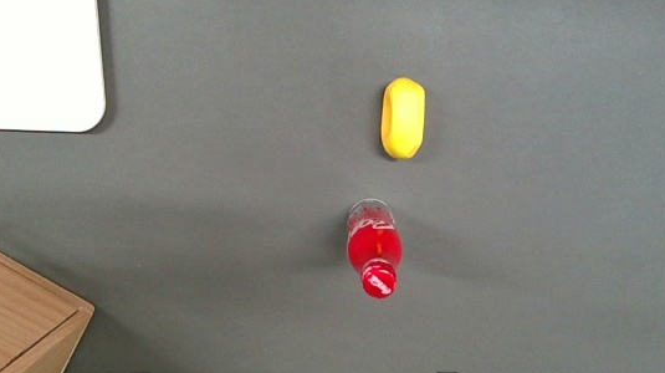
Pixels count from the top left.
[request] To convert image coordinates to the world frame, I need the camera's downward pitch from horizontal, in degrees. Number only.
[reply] 79
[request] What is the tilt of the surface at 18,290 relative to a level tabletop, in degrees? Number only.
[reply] 90
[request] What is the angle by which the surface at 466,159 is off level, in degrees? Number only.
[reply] 0
